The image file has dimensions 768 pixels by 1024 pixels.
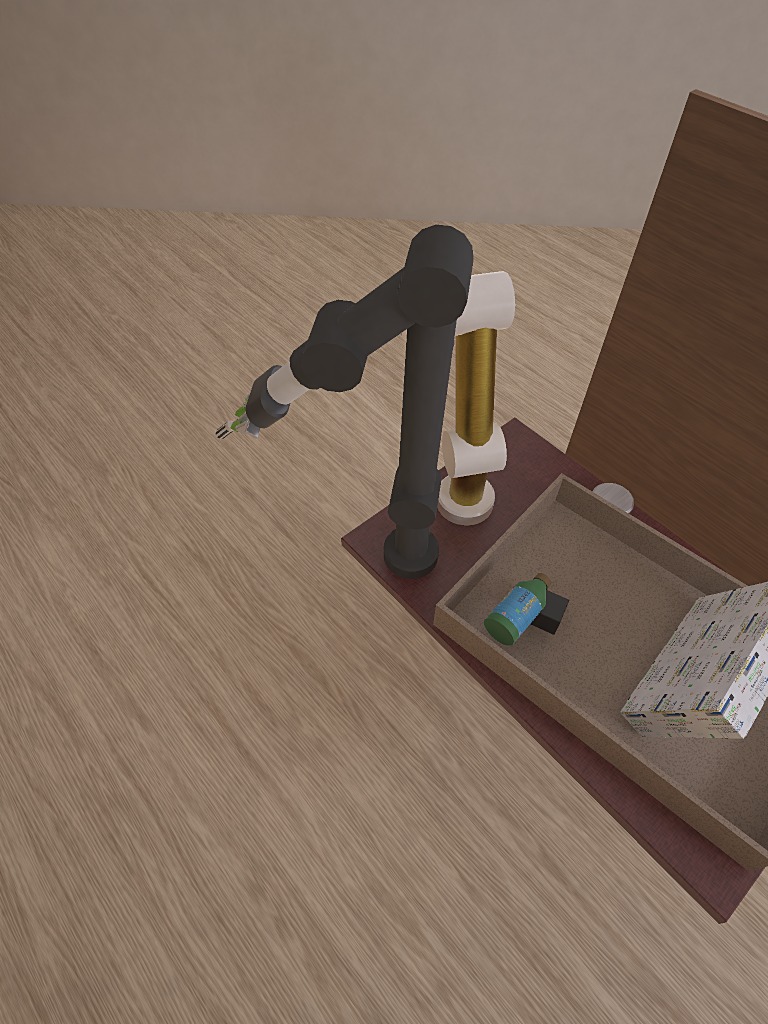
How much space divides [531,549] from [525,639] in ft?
0.644

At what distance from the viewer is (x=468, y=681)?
1.858m

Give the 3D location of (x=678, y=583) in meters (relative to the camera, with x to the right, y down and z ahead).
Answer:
(0.561, 0.136, 1.247)

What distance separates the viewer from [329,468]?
7.623ft

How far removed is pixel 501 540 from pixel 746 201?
762 mm

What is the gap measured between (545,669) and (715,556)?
83.2cm

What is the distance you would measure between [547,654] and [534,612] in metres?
0.105

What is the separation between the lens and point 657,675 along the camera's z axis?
1.080 m

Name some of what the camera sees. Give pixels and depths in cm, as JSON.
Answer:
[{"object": "block", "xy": [551, 613], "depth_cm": 115.0}]

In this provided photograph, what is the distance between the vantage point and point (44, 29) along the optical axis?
272.9cm

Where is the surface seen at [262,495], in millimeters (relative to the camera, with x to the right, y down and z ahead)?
(-418, -57, 2250)

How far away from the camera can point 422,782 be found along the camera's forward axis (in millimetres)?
1695

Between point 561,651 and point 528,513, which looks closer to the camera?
point 561,651

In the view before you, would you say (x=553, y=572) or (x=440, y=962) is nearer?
(x=553, y=572)

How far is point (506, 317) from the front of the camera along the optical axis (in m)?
1.047

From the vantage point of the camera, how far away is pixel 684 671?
1030 millimetres

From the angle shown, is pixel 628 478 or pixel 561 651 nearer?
pixel 561 651

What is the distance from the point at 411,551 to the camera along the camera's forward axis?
121.2 centimetres
